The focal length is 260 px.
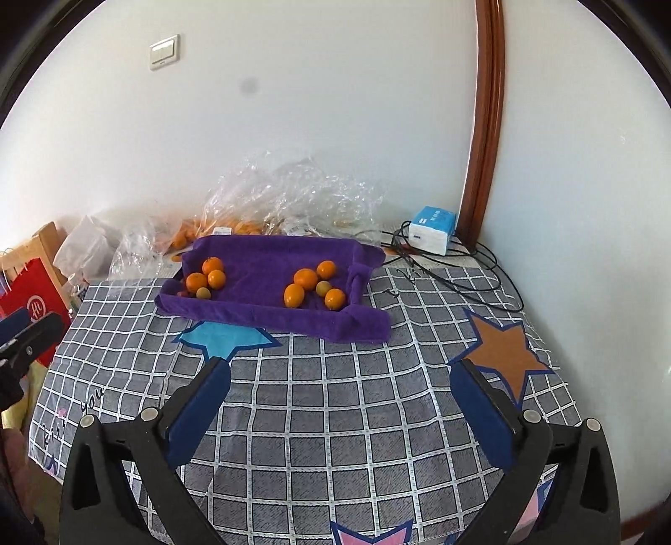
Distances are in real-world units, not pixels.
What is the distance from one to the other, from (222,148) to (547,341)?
83.9 centimetres

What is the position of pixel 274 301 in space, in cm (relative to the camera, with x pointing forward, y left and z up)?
(40.5, 10.6, -2.6)

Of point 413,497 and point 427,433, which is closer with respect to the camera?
point 413,497

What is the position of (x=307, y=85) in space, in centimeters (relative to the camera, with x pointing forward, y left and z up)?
(45.3, 7.6, 45.2)

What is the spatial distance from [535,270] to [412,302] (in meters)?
0.30

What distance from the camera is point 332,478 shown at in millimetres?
208

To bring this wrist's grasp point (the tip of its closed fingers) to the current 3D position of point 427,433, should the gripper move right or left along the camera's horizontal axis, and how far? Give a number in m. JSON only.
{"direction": "right", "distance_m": 0.093}

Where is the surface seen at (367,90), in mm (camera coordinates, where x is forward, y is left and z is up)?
(469, -61, 449)

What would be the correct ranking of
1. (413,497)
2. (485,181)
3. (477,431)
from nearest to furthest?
(477,431), (413,497), (485,181)

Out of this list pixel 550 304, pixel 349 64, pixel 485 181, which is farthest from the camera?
pixel 485 181

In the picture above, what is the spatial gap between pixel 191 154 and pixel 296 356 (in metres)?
0.56

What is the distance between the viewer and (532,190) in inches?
16.01

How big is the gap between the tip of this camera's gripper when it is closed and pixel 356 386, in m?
0.19

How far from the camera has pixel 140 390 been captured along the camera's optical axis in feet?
0.82

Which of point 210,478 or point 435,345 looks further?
point 435,345

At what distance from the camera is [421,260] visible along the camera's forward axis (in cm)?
52.7

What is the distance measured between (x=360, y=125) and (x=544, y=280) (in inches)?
20.77

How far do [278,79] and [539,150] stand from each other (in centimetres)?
58.5

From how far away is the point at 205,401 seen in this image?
0.08 metres

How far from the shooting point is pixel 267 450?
0.738 ft

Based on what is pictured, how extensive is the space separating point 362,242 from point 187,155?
49.7 centimetres

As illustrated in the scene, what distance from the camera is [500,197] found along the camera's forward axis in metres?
0.53

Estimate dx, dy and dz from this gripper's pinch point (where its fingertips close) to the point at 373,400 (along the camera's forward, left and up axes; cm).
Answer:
(15.3, -3.8, -10.0)

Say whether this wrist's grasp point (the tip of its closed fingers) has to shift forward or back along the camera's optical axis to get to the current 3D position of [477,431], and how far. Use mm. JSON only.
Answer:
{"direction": "back", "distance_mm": 52}

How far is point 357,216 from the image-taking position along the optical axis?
57.6cm

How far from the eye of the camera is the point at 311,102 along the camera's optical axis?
0.48 m
